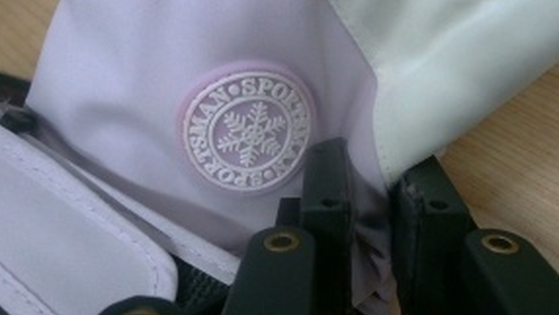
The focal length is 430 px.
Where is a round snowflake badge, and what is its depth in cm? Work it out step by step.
Pixel: (247, 120)
Edges: (184, 132), (309, 132)
Span in the image = 309 − 184 = 125 px
True span ≈ 2.5 cm
Distance from the camera = focal length × true span ÷ span in the image = 430 × 2.5 ÷ 125 = 8.6 cm
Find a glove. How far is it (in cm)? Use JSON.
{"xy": [251, 40], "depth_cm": 7.9}
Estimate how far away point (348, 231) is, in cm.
7.5
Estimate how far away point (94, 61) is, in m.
0.08
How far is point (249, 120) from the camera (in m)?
0.08
